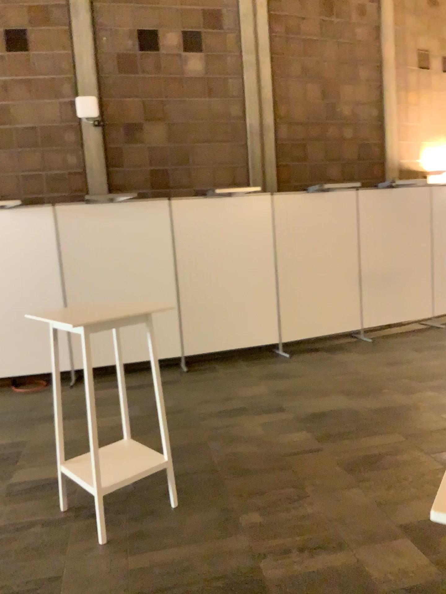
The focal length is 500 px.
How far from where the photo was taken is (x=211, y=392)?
4.84 m

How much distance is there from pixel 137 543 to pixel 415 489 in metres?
1.58

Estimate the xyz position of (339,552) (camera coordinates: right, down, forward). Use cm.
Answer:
(56, 125, 239)

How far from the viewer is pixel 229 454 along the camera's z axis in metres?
3.46

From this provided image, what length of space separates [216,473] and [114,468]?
71 centimetres

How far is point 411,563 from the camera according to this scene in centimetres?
228

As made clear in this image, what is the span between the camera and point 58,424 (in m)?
2.84

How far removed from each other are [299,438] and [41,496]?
5.85 ft

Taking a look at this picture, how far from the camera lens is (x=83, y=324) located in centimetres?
265

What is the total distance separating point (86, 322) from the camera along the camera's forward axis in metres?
2.66

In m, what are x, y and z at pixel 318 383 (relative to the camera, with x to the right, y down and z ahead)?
(0.94, 0.90, 4.88)

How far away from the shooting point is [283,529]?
260cm

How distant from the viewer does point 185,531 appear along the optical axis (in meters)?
2.63

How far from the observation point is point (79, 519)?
278cm

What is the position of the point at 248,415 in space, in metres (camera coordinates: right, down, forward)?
(0.22, 1.04, 4.16)

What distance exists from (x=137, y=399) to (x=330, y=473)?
7.07 ft
